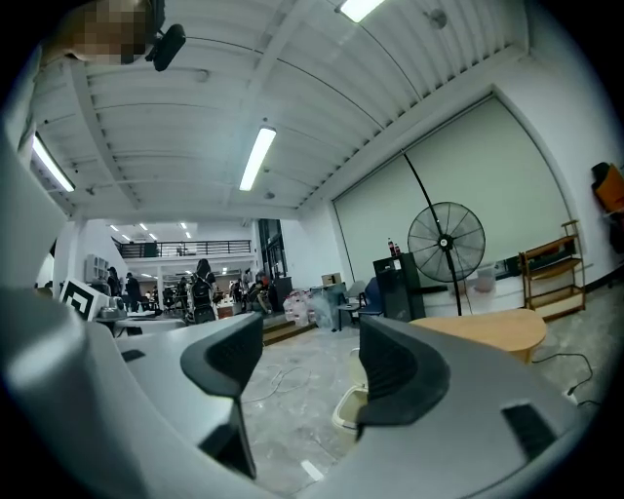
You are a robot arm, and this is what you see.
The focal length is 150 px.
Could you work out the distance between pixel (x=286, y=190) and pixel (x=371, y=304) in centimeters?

approx. 276 centimetres

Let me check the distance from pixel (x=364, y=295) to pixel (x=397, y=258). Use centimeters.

approx. 96 centimetres

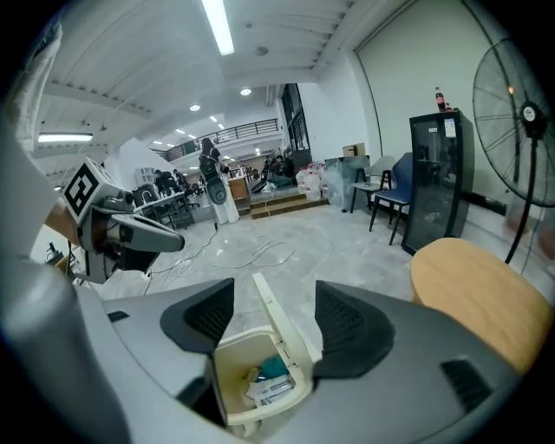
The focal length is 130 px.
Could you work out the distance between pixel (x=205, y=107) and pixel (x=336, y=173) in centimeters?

approx. 531 centimetres

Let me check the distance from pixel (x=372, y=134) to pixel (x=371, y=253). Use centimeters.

approx. 172 centimetres

